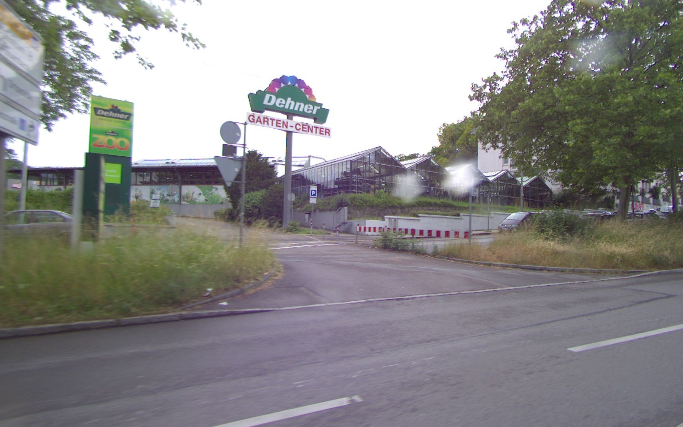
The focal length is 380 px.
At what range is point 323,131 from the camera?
97.5ft

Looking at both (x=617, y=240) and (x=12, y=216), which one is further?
(x=617, y=240)

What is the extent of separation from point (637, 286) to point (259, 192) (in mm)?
24975

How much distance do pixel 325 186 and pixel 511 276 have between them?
26876 millimetres

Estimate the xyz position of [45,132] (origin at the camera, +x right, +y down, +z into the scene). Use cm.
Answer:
(-566, -149, 716)

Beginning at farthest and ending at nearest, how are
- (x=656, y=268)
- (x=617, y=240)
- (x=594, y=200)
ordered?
(x=594, y=200) → (x=617, y=240) → (x=656, y=268)

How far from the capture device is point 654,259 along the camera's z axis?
1250cm

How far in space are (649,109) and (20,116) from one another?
707 inches

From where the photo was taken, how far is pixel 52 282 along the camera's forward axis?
5848 millimetres

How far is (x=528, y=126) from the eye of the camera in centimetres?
1841

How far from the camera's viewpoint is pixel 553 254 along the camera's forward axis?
1253cm

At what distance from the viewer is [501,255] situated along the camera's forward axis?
12920 millimetres

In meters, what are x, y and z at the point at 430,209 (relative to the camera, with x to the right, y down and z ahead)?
(7.09, -0.35, 30.40)

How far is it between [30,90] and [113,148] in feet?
47.3

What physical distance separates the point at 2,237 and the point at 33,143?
5.75 ft

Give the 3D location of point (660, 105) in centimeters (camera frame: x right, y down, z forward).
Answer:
(1168, -379, 1398)

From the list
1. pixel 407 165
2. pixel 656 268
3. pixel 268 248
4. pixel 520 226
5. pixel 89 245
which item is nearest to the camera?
pixel 89 245

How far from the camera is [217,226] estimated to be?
776 centimetres

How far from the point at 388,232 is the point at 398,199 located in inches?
628

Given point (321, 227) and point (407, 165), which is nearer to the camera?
point (321, 227)

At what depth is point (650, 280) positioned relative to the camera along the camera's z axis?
9.65m

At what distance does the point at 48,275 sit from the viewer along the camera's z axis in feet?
19.2
